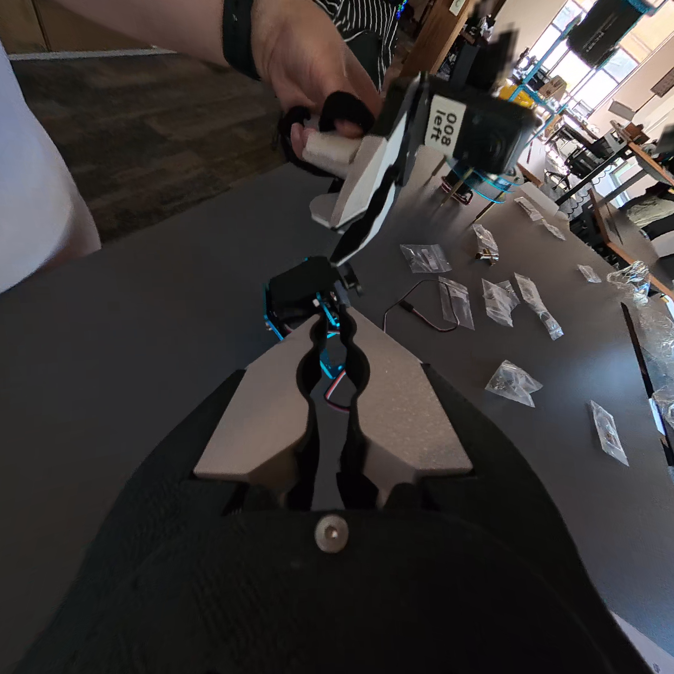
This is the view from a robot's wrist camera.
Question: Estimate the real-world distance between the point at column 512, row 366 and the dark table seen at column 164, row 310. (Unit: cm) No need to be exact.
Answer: 32cm

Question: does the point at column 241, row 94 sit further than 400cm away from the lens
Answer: no

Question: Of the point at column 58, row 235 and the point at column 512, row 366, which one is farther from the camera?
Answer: the point at column 512, row 366

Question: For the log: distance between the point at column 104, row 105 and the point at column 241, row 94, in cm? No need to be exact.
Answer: 111cm

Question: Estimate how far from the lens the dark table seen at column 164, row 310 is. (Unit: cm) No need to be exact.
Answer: 18cm

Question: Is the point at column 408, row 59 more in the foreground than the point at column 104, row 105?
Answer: no

